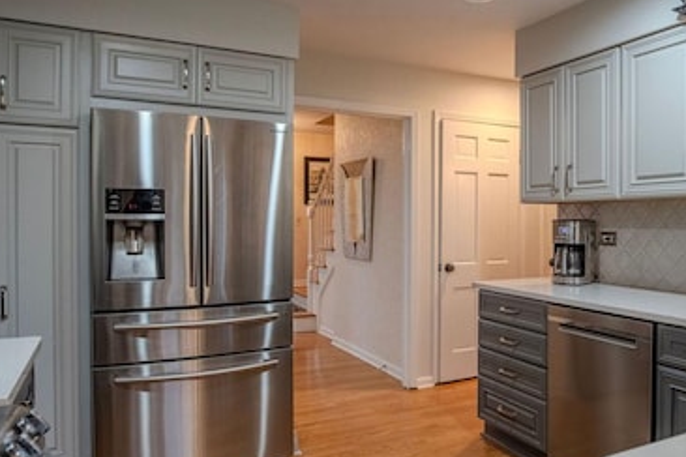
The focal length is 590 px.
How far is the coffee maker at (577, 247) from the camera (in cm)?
336.1
